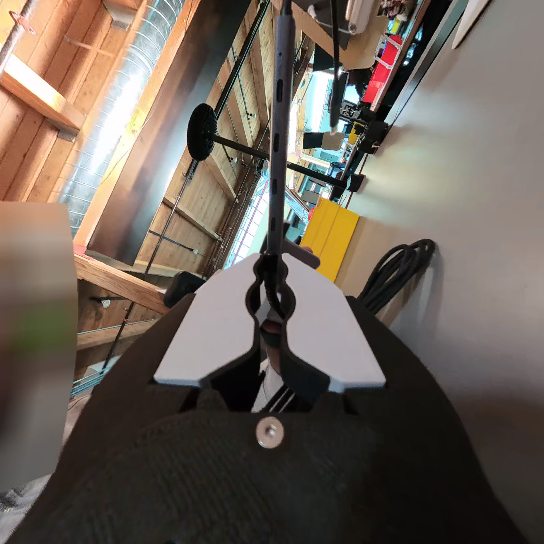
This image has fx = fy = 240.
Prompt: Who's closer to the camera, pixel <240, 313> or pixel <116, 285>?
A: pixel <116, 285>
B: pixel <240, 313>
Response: B

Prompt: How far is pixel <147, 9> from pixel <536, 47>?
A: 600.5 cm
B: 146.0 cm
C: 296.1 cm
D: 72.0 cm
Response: C

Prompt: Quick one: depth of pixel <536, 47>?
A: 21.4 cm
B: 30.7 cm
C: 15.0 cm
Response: C

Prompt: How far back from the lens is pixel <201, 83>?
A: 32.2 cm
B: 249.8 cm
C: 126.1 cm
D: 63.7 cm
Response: B

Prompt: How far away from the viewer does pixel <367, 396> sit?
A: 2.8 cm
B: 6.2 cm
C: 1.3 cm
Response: B

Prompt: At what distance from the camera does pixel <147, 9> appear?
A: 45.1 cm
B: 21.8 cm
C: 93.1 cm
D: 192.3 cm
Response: D

